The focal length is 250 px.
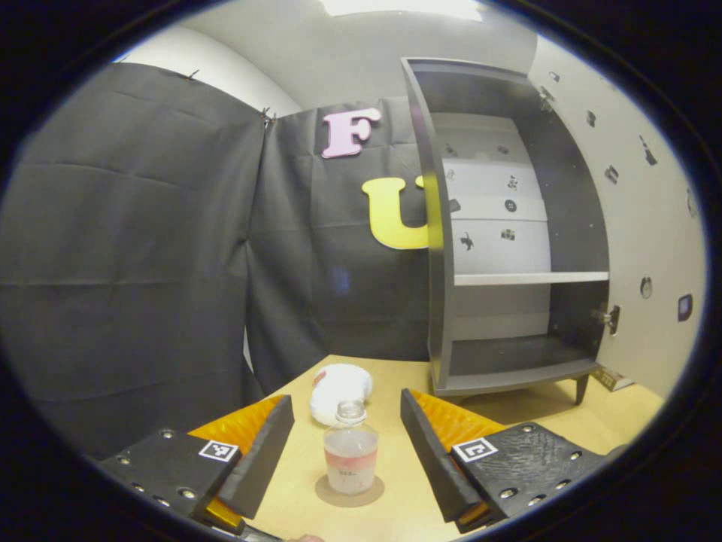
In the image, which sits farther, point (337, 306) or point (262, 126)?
point (262, 126)

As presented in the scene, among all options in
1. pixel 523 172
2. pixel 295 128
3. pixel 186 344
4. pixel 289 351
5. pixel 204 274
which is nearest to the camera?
pixel 523 172

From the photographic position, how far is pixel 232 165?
0.89 meters

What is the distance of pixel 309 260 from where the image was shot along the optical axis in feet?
2.96

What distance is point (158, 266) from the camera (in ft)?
1.98

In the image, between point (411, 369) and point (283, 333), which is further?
point (283, 333)

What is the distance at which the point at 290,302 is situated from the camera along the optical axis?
903 mm

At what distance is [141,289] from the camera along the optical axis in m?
0.54

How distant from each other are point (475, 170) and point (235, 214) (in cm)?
93.3

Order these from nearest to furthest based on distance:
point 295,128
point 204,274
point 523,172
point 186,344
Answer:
1. point 523,172
2. point 186,344
3. point 204,274
4. point 295,128

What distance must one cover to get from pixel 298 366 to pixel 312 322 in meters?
0.22

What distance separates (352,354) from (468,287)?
0.52m

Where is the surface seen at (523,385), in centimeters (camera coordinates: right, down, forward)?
(28.6, 22.1, 30.1)

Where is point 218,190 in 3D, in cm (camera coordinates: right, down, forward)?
(-59.4, -39.2, 83.0)

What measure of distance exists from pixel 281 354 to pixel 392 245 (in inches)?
25.50

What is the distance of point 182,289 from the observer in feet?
2.23

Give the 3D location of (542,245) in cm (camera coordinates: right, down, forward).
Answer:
(53.9, -8.6, 55.9)

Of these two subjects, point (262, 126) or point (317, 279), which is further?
point (262, 126)

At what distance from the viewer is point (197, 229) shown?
747 mm

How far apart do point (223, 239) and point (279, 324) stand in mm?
453

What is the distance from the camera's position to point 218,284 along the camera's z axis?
2.656 ft

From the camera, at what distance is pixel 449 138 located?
2.088ft

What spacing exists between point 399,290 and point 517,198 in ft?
1.73
